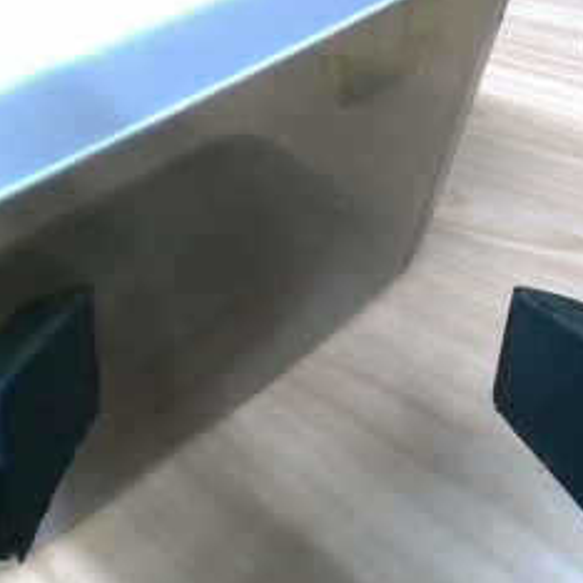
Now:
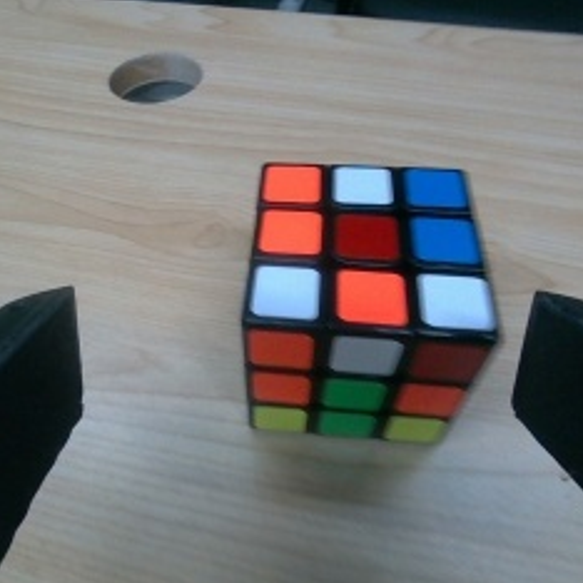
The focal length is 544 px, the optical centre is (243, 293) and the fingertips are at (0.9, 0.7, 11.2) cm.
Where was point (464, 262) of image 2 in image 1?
out of view
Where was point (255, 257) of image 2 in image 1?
out of view
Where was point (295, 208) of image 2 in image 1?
out of view
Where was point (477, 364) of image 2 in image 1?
out of view
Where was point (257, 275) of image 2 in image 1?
out of view
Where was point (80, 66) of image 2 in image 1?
[556, 22]
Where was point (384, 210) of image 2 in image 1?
out of view
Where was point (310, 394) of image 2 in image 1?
out of view
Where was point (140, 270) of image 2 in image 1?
out of view
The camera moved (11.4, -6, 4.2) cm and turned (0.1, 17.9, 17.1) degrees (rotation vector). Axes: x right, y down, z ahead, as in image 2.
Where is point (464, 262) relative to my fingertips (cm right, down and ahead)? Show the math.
Match in image 1: out of view, so can't triangulate
Depth by eye ≈ 12.9 cm
Right of the camera = (x − centre x) × depth / focal length = (464 − 243) × 12.9 / 544 = 5.2 cm
Down from the camera = (y − centre y) × depth / focal length = (262 − 293) × 12.9 / 544 = -0.7 cm
From the fingertips = (right, down, depth) − fingertips = (5.2, -0.7, 12.9) − (0.9, 0.7, 11.2) = (4.3, -1.4, 1.7) cm
Between the fingers? no
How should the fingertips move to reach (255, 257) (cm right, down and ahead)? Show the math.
Match in image 1: out of view, so can't triangulate
Depth by eye ≈ 13.2 cm
Right of the camera = (x − centre x) × depth / focal length = (255 − 243) × 13.2 / 544 = 0.3 cm
Down from the camera = (y − centre y) × depth / focal length = (257 − 293) × 13.2 / 544 = -0.9 cm
From the fingertips = (right, down, depth) − fingertips = (0.3, -0.9, 13.2) − (0.9, 0.7, 11.2) = (-0.6, -1.6, 2.0) cm
Between the fingers? no
